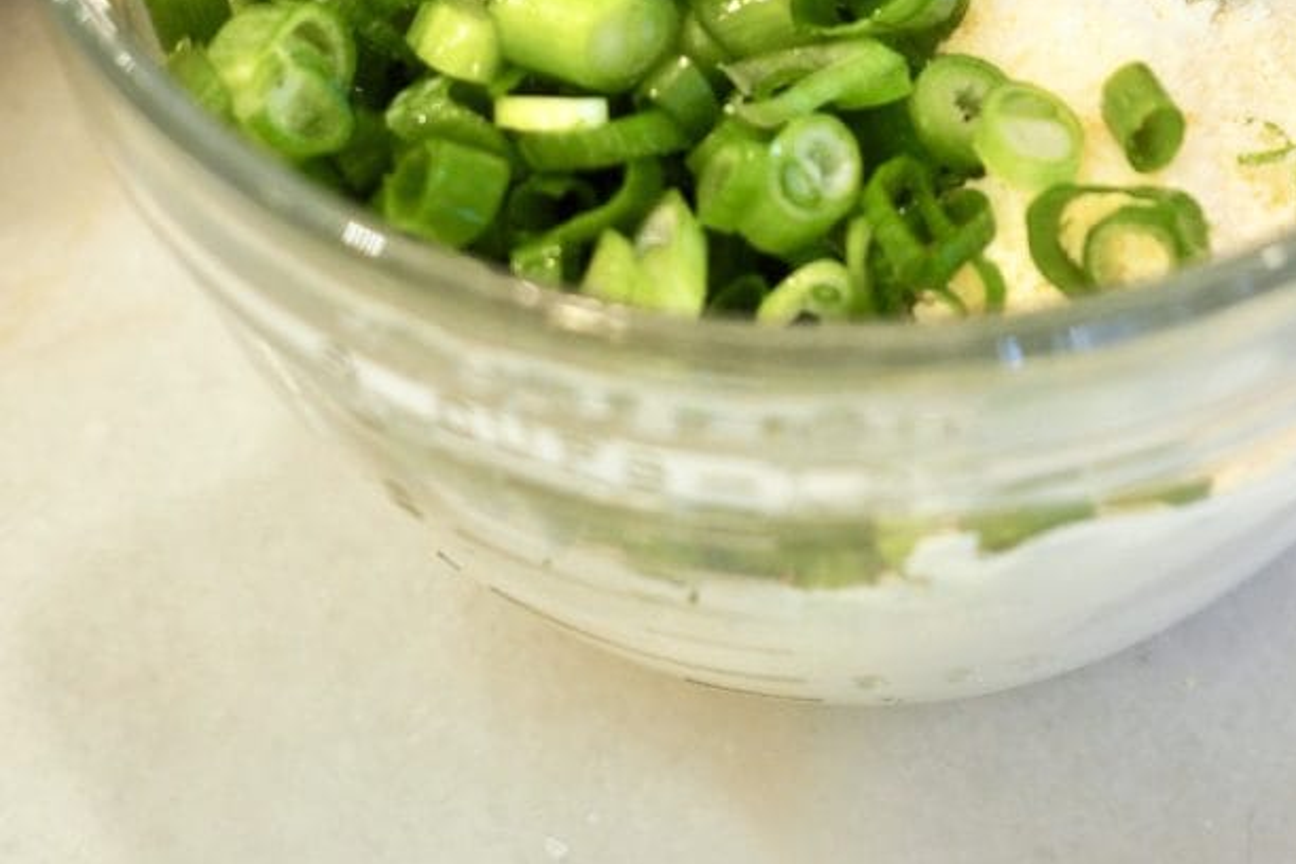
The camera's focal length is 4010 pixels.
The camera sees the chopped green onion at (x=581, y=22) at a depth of 377 millimetres.
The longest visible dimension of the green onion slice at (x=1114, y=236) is 17 millimetres.
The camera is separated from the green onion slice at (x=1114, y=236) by 367 millimetres.
